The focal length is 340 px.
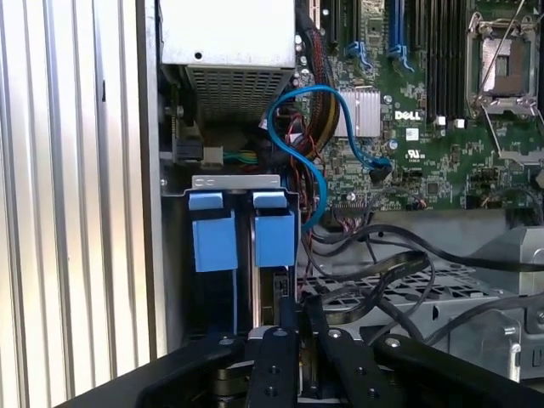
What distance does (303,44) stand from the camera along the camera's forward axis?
0.861 ft

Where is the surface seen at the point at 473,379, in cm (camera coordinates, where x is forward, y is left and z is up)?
(8.6, -5.3, -4.4)

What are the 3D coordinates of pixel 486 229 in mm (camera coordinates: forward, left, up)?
(359, -231, -22)

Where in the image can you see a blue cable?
(319,174)

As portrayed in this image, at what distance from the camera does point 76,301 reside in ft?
0.990

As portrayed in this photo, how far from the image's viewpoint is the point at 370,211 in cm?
32.4

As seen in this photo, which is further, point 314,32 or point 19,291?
point 19,291

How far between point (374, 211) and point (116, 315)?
26.1 centimetres

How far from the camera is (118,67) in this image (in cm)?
29.9

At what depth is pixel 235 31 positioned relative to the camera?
0.154 metres

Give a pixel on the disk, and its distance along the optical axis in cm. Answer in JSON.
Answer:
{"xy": [274, 240], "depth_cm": 17.2}

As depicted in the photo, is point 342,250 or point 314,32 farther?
point 342,250

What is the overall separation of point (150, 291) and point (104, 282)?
180mm

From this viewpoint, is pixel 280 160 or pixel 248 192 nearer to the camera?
pixel 248 192

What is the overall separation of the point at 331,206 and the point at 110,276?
0.699 feet

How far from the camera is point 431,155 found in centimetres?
33.1

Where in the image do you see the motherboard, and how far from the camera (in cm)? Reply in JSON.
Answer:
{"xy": [425, 127], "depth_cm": 32.7}

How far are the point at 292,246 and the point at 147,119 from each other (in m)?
0.092

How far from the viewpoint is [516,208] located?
0.356 meters

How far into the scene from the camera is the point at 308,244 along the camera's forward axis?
12.63 inches
